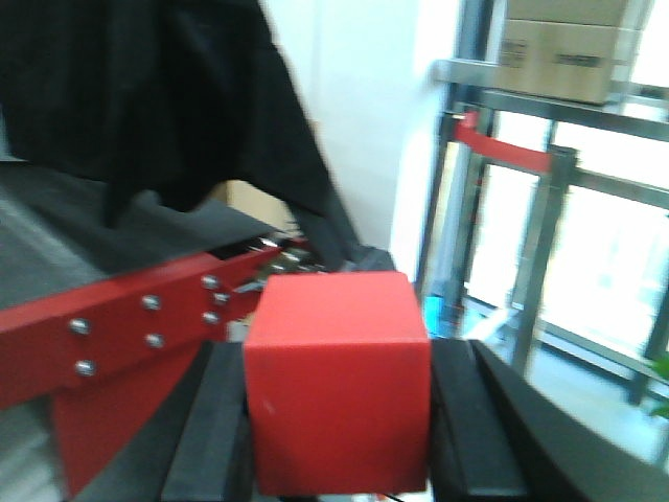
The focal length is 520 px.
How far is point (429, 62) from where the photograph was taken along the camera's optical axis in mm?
1420

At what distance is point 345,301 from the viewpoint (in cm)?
10.0

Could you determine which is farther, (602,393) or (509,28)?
(602,393)

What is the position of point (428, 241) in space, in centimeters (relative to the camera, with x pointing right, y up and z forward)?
(23.7, -2.1, 132.5)

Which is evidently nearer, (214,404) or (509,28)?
(214,404)

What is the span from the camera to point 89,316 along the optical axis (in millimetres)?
577

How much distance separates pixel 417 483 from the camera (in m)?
0.095

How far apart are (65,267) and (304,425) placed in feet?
2.124

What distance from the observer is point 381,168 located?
1.498 m

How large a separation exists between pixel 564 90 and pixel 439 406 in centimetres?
111.6

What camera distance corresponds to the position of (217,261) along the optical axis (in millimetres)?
719

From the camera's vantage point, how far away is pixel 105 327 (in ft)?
1.959

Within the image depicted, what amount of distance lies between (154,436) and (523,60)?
116.6cm

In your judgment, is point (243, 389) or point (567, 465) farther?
point (243, 389)

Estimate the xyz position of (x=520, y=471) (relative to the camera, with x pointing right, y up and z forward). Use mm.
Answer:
(27, -35, 77)

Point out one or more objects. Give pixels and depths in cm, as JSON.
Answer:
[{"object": "small matte red magnetic block", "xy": [340, 382], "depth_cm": 8.9}, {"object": "tan cardboard box", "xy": [564, 47], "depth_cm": 104.4}]

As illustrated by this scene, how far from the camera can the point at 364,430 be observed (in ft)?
0.303

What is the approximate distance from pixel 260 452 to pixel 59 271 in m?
0.633
